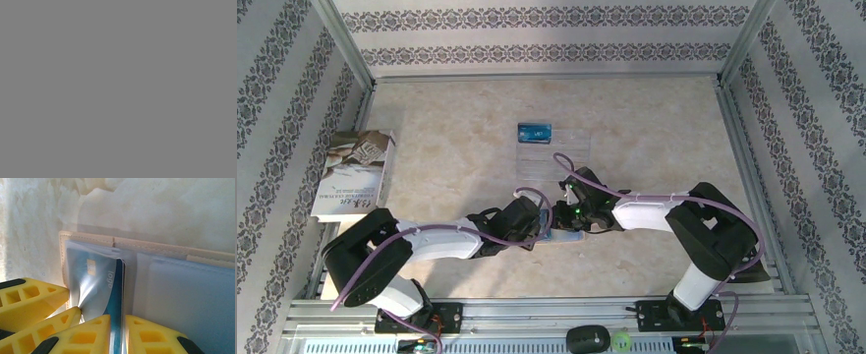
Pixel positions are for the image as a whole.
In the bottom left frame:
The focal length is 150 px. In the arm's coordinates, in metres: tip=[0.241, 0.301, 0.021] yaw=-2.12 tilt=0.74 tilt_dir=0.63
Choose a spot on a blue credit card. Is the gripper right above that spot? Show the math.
Blue credit card: at (119, 288)
Spot straight below the gripper: (123, 318)
Gap right in the image ~ -0.003 m
Gap up in the image ~ 0.020 m
Image right, in the arm's axes = (cos(yaw), sin(yaw)) = (cos(-2.12), sin(-2.12)) = (-0.522, -0.853)
Image up, in the arm's axes = (-sin(yaw), cos(yaw)) = (0.853, -0.522)
Move = gap right * image right + gap up * image up = -0.003 * (-0.522, -0.853) + 0.020 * (0.853, -0.522) = (0.019, -0.008) m
Goal = tip + move = (0.241, 0.301) + (0.019, -0.008) = (0.260, 0.293) m
Distance to move = sqrt(0.019**2 + (-0.008)**2) = 0.021 m
Lined up (within 0.02 m)? 0.021 >= 0.02, so no
